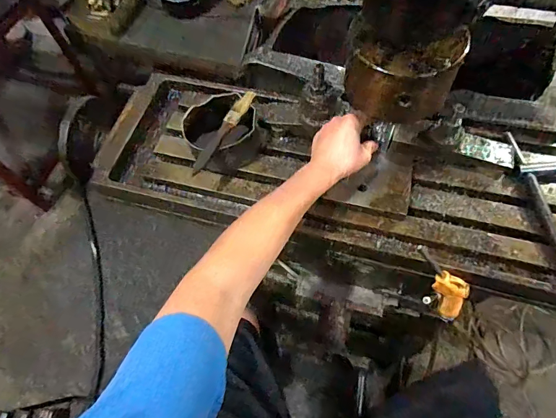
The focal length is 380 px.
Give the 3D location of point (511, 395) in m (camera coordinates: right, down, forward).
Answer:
(0.739, 0.592, 1.220)

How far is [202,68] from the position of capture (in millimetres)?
1597

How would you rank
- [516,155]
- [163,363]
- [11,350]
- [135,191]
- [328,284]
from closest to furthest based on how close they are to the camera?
[163,363] → [516,155] → [135,191] → [328,284] → [11,350]

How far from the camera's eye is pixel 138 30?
153.8 cm

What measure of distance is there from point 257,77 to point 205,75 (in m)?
1.03

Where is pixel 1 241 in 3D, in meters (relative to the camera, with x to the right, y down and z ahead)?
(-1.128, 0.133, 1.570)

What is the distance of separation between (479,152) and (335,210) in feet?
0.68

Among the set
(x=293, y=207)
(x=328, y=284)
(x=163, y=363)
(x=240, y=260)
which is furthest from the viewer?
(x=328, y=284)

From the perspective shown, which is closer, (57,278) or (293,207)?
(293,207)

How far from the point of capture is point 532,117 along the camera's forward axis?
0.57 meters

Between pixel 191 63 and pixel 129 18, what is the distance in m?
0.28

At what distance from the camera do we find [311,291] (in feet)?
2.24

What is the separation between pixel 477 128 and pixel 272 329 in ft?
1.53

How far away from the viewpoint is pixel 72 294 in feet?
4.98

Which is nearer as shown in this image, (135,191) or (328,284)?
(135,191)

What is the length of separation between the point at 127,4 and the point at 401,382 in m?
1.57

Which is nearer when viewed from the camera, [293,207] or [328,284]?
[293,207]

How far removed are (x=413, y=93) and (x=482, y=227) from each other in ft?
0.74

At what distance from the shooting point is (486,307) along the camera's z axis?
1.26 metres

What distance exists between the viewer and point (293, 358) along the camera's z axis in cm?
66.1

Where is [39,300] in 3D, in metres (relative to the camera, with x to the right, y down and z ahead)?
(-0.918, 0.352, 1.485)

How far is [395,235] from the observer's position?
0.53 m

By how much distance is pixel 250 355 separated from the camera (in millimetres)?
652
